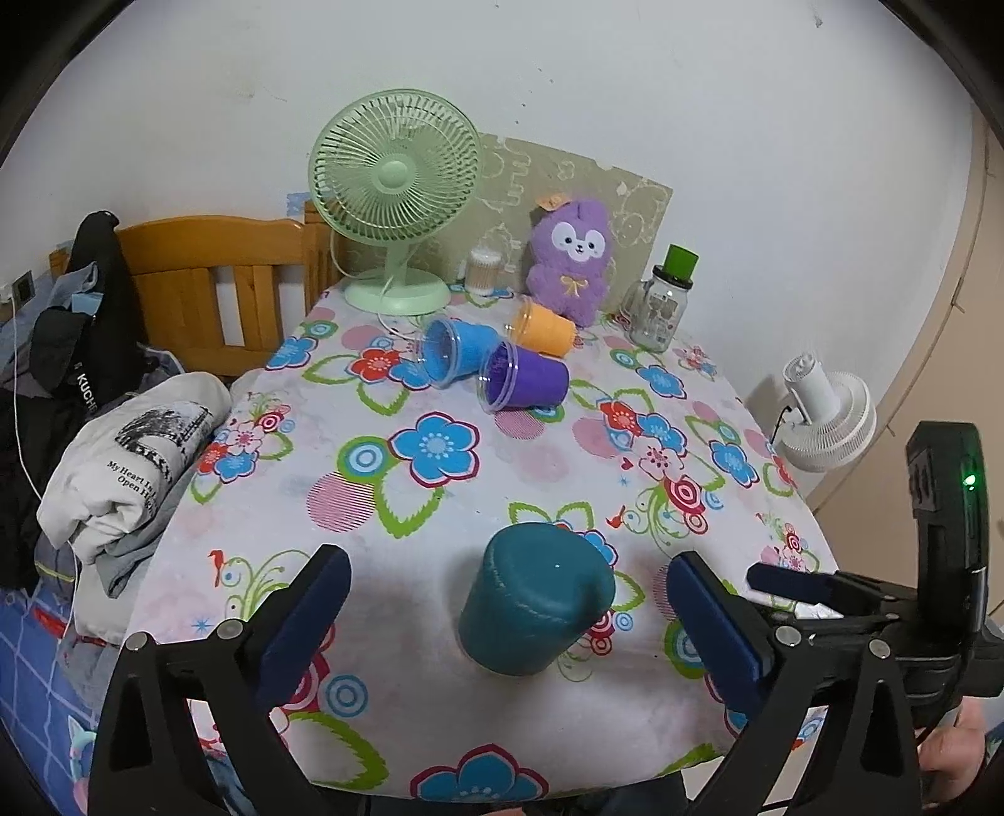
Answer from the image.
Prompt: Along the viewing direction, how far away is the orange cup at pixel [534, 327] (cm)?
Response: 47.7 centimetres.

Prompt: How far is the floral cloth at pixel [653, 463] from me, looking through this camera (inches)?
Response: 15.9 inches.

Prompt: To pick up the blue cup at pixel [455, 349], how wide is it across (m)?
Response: 0.090 metres.

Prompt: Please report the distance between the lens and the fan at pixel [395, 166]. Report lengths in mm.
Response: 349 millimetres.

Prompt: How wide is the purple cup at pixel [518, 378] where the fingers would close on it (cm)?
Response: 6.3 centimetres.

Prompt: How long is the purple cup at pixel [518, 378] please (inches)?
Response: 3.9 inches.

